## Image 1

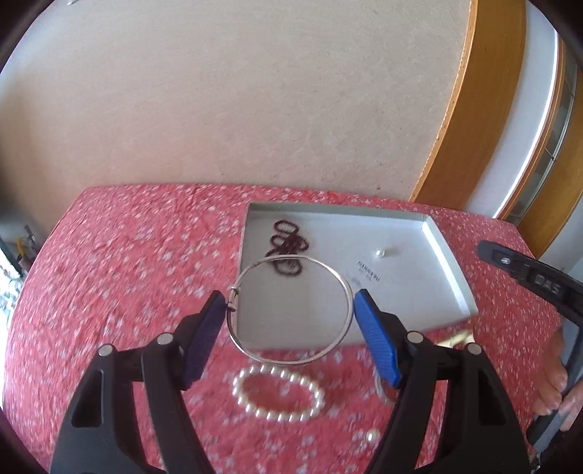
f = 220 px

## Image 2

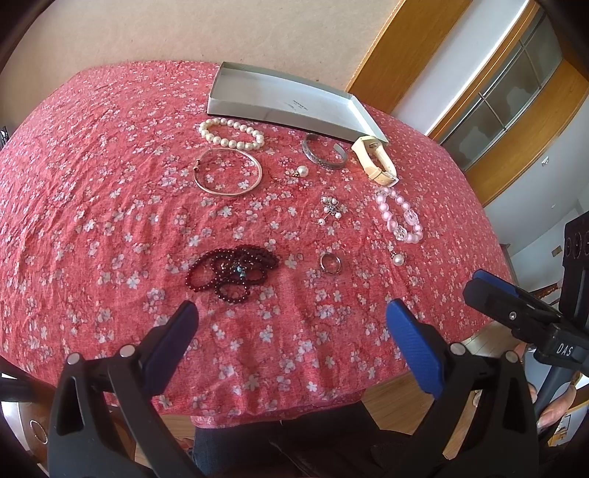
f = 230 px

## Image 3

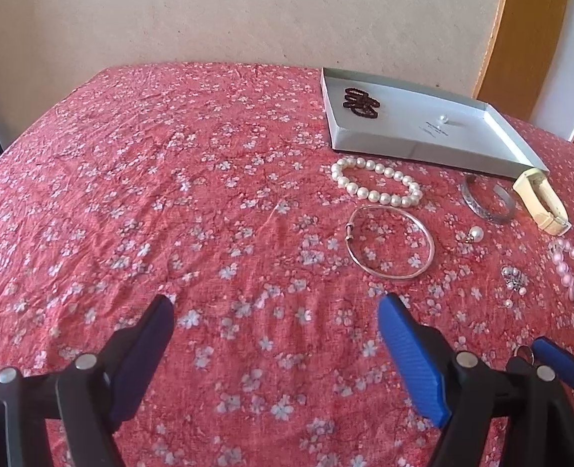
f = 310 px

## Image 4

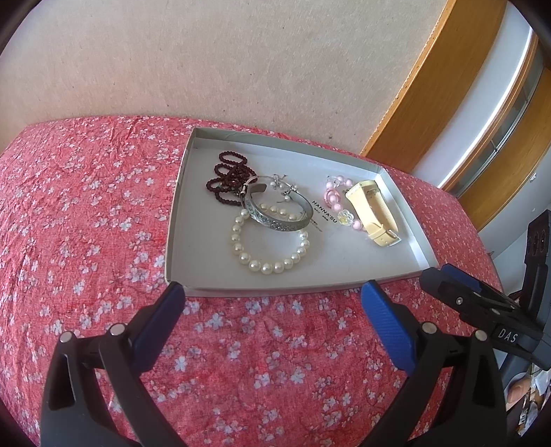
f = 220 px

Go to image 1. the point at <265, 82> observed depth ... 258 mm
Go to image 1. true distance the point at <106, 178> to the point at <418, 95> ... 610 mm
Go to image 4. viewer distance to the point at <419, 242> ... 250 mm
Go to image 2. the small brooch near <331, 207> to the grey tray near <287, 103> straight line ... 237 mm
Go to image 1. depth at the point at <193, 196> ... 346 mm
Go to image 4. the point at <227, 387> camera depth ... 110 mm
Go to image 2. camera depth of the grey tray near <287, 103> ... 346 mm
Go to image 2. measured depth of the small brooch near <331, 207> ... 240 mm
